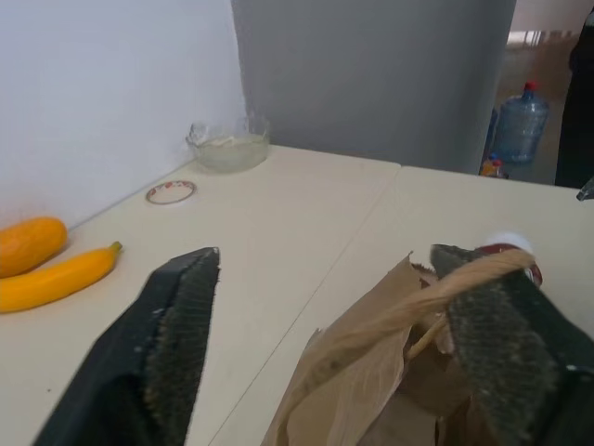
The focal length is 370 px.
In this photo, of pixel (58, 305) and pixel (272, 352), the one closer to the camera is pixel (272, 352).
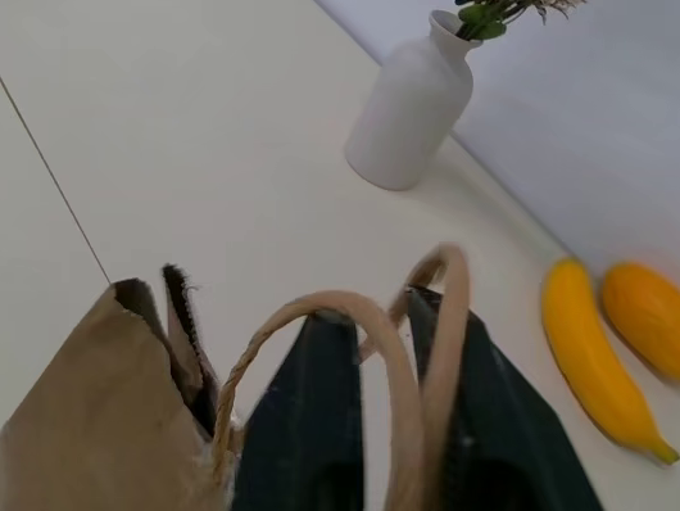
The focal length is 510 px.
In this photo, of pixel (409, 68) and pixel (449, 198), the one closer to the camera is pixel (409, 68).
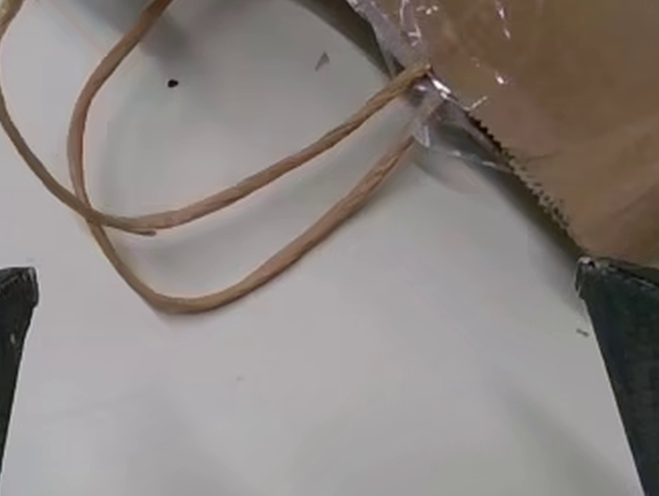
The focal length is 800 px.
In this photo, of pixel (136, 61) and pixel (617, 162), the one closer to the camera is pixel (617, 162).
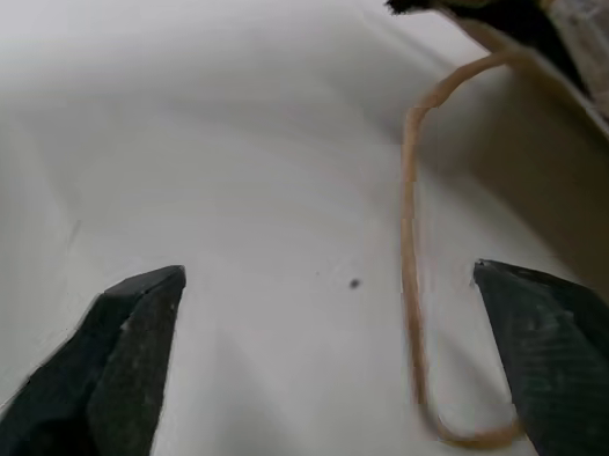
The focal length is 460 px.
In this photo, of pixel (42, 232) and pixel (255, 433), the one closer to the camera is pixel (255, 433).
